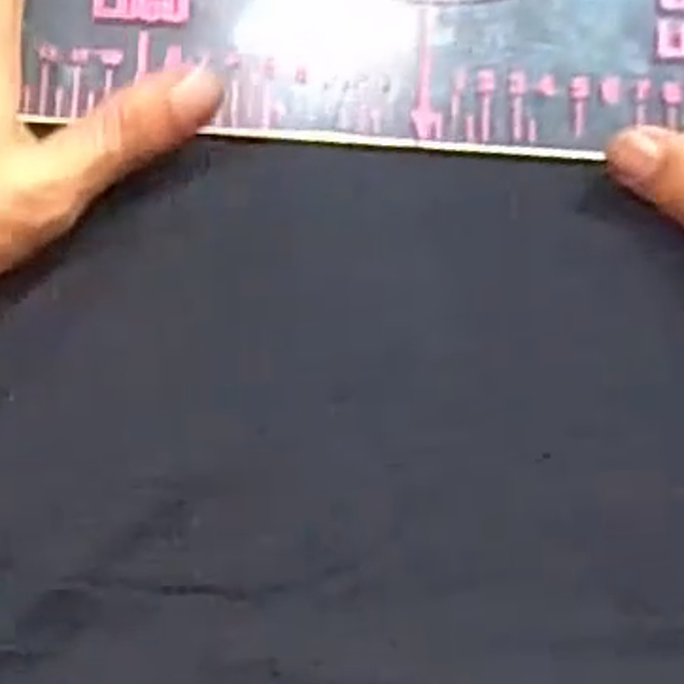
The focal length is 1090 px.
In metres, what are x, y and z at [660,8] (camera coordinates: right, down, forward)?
(0.102, -0.108, 0.377)

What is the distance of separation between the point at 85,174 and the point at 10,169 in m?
0.022

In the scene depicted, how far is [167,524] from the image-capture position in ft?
1.066

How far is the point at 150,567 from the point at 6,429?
61 mm

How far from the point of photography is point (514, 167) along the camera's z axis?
0.361m

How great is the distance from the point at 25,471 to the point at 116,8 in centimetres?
14.8

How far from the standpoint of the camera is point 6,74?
31.8 cm

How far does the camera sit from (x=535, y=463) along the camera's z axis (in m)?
0.346

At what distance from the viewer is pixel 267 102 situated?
1.151 ft

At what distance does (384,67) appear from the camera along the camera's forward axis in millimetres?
359

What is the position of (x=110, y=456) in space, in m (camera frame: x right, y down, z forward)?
(-0.071, 0.035, 0.327)

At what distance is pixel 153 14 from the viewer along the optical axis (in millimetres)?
349

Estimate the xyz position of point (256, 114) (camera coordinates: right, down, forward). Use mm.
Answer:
(-28, -71, 350)

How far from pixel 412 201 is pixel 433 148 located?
0.019 meters

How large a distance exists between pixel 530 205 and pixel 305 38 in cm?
8.9

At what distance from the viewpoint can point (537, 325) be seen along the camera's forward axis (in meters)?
0.352

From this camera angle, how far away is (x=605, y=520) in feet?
1.129

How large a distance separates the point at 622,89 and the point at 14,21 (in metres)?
0.192
